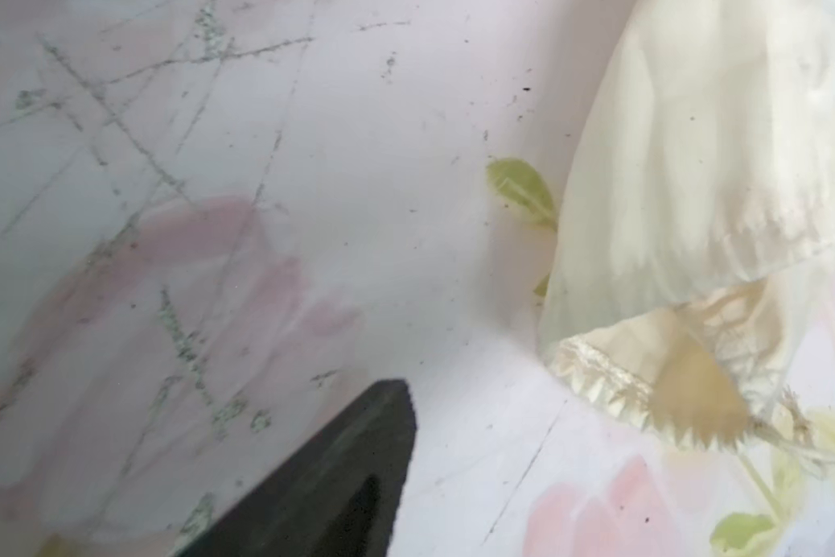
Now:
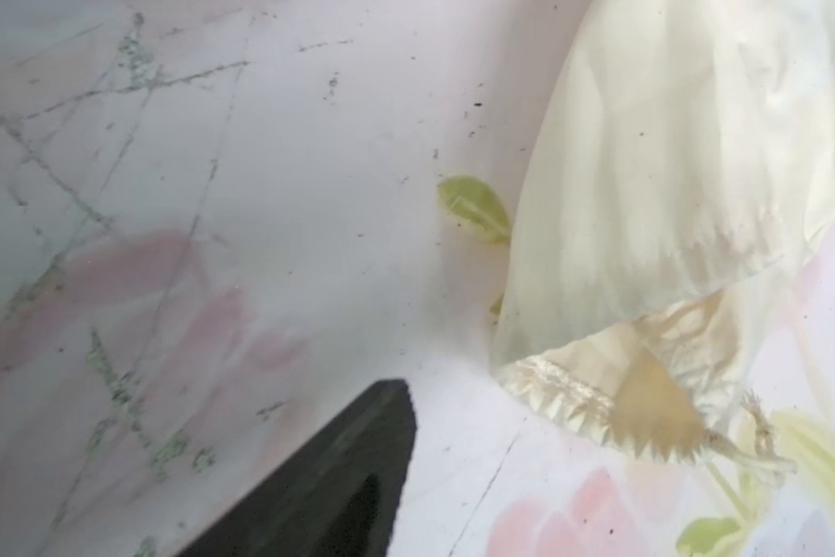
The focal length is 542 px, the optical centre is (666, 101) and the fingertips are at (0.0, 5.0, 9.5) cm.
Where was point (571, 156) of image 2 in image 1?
[622, 138]
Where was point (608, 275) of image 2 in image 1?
[657, 257]
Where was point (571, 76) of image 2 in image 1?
[623, 61]
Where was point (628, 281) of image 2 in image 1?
[677, 264]
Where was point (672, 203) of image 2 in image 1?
[721, 187]
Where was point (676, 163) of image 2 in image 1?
[726, 149]
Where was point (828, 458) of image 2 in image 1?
out of view
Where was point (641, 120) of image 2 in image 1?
[692, 104]
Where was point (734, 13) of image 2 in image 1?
[782, 5]
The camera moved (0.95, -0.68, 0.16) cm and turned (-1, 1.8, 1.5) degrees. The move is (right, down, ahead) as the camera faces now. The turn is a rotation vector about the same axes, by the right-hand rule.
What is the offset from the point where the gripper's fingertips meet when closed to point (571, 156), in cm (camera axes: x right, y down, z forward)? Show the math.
Match in image 1: (622, 138)
Lens distortion: small
With the camera's turn undone = (622, 138) rotated by (1, -1.8, -1.5) degrees = (606, 130)
Parallax in x = 606 - 571 = 35 px
Pixels from centre = 606 - 666 = -60 px
Depth = (focal length × move right - pixels from centre × move ahead) / parallax = (542 × 0.95 - (-60) × 0.16) / 35 = (514.9 - (-9.6)) / 35 = 524.5 / 35 = 15.0 cm
Right of the camera = (x - centre x) × depth / focal length = (571 - 666) × 15.0 / 542 = -2.6 cm
Down from the camera = (y - centre y) × depth / focal length = (156 - 101) × 15.0 / 542 = 1.5 cm
From the fingertips = (right, down, depth) - fingertips = (-2.6, 1.5, 15.0) - (0.0, 5.0, 9.5) = (-2.6, -3.5, 5.5) cm
Is that point where the fingertips would close? no
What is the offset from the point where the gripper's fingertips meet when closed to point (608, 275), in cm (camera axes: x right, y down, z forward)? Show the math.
Match in image 1: (657, 257)
Lens distortion: small
With the camera's turn undone = (657, 257) rotated by (1, -1.8, -1.5) degrees = (644, 247)
Parallax in x = 644 - 608 = 36 px
Pixels from centre = 644 - 666 = -22 px
Depth = (focal length × move right - pixels from centre × move ahead) / parallax = (542 × 0.95 - (-22) × 0.16) / 36 = (514.9 - (-3.52)) / 36 = 518.42 / 36 = 14.4 cm
Right of the camera ≈ -1.5 cm
Down from the camera ≈ 4.3 cm
From the fingertips = (right, down, depth) - fingertips = (-1.5, 4.3, 14.4) - (0.0, 5.0, 9.5) = (-1.5, -0.7, 4.9) cm
Is that point where the fingertips would close? no
